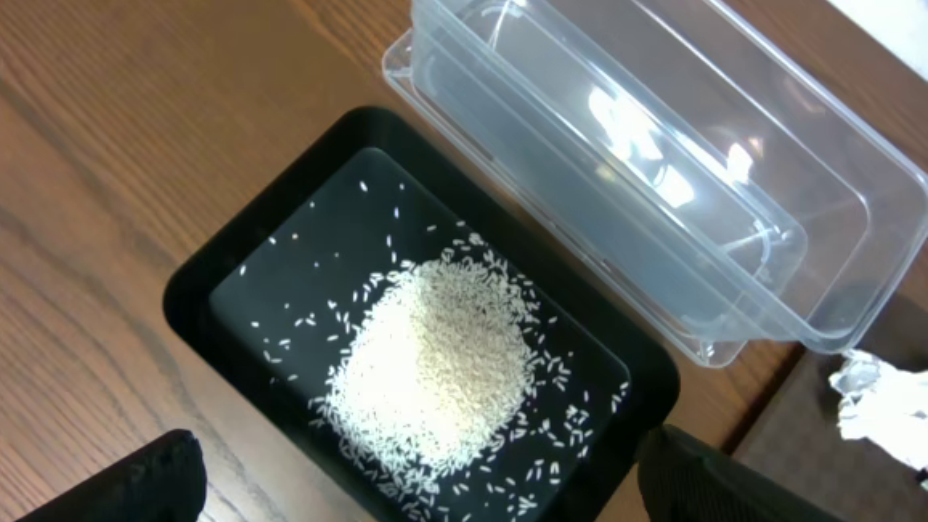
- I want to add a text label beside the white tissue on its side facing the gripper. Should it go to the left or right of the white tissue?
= left
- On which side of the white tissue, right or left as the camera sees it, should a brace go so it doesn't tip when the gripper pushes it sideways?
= right
